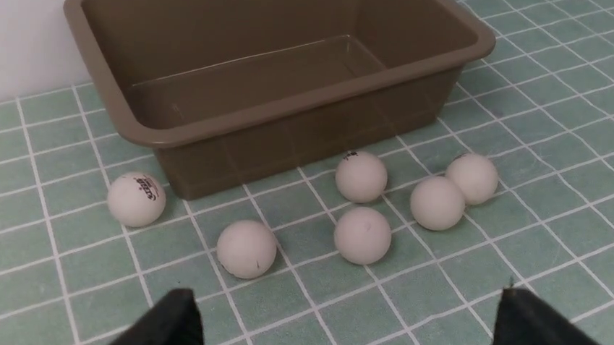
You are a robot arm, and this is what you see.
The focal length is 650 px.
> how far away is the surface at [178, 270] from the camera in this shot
455 mm.
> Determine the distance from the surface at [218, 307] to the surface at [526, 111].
352 mm.
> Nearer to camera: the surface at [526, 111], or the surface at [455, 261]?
The surface at [455, 261].
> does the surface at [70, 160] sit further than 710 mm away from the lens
No.
